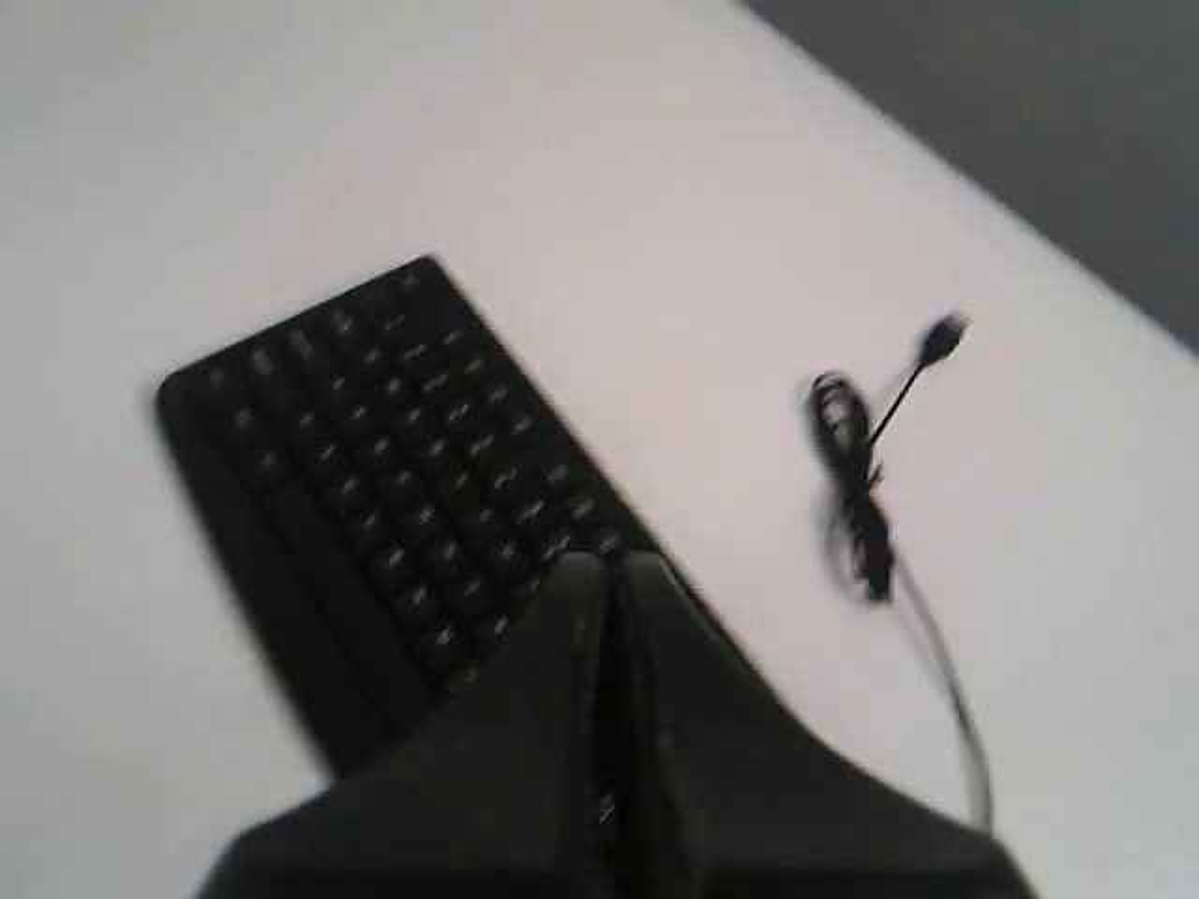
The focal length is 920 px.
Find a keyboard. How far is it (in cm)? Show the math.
Location: (388, 486)
Edge pixels: (236, 592), (527, 380)
Apparent size = √((527 − 236)² + (592 − 380)²) = 360 px
True size ≈ 14.9 cm
Distance from the camera = focal length × true size / apparent size = 920 × 14.9 / 360 = 38.1 cm
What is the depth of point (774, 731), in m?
0.074
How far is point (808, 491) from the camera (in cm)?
43.0
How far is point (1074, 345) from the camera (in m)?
0.502
